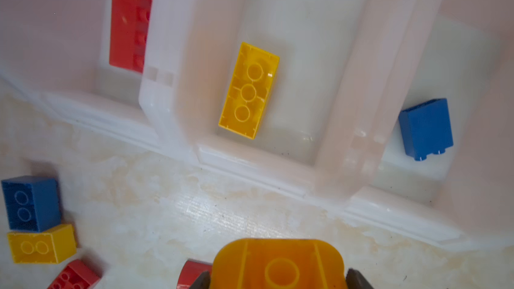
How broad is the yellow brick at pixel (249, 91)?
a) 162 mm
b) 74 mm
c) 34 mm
c
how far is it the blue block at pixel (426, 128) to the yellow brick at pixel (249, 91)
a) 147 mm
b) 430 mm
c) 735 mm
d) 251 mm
a
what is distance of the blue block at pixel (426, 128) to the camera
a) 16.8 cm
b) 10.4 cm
a
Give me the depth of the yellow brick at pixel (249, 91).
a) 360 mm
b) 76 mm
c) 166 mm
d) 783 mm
c
